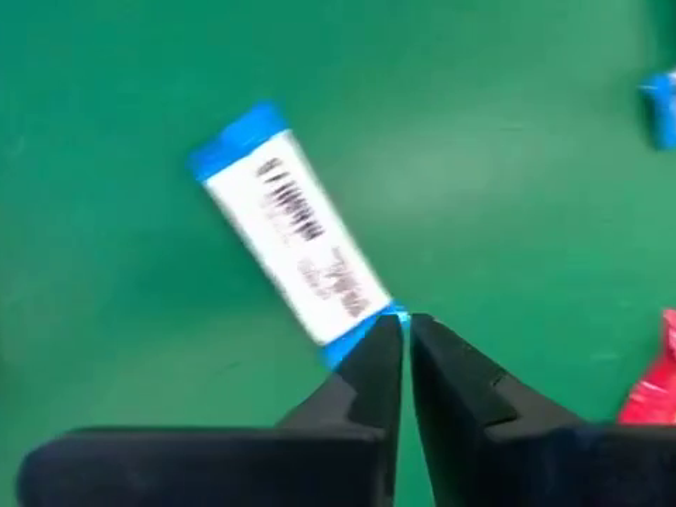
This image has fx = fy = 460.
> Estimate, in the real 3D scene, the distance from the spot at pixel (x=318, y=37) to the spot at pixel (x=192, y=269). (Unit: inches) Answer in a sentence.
It's about 3.7 inches.
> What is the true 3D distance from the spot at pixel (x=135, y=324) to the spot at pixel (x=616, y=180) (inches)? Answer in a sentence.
It comes to 8.1 inches.
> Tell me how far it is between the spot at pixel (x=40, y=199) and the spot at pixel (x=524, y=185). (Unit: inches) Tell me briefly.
Around 7.0 inches, point to point.
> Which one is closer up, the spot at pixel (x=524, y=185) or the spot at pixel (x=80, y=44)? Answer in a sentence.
The spot at pixel (x=80, y=44) is in front.
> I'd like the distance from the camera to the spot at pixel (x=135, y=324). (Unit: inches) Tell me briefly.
Looks like 6.3 inches.
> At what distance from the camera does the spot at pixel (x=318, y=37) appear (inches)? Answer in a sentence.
It's 6.3 inches away.
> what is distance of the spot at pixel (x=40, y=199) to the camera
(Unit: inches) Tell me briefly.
Approximately 5.9 inches.
